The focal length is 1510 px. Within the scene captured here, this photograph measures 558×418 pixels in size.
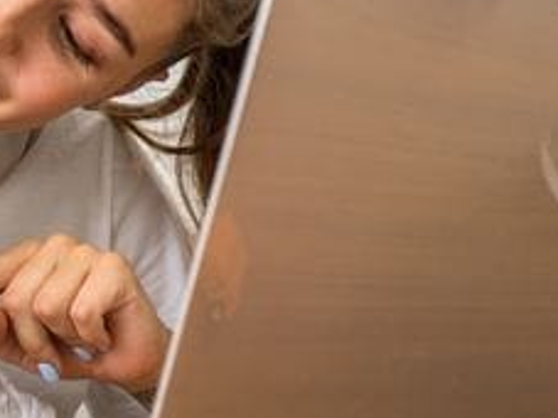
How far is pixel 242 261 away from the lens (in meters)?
0.46

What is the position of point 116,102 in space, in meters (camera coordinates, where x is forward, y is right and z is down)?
(1.39, -0.15, -0.10)

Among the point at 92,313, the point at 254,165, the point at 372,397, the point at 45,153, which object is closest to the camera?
the point at 254,165

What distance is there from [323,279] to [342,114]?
0.20 feet

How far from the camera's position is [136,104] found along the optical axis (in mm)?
1414

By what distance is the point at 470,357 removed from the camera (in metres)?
0.61

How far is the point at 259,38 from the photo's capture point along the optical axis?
1.42ft

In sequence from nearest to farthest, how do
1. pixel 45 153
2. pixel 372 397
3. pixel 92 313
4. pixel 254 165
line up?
pixel 254 165 → pixel 372 397 → pixel 92 313 → pixel 45 153

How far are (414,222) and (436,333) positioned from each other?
2.5 inches

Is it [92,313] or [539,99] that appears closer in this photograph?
[539,99]

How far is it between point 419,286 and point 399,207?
4 cm

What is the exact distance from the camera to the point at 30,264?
0.83 metres

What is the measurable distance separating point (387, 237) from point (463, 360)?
0.11 metres

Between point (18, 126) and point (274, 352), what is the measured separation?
0.66 meters

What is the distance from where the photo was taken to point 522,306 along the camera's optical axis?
0.63 metres

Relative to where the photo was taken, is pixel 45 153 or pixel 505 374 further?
pixel 45 153

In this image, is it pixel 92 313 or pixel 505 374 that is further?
pixel 92 313

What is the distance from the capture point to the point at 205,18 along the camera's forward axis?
46.0 inches

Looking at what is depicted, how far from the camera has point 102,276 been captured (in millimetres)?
839

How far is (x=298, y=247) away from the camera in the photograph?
0.48 m

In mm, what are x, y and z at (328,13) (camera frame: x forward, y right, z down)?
(453, 15, -59)

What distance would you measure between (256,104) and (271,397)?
0.11 meters

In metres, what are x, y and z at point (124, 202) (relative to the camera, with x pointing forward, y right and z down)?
(1.33, -0.14, -0.01)
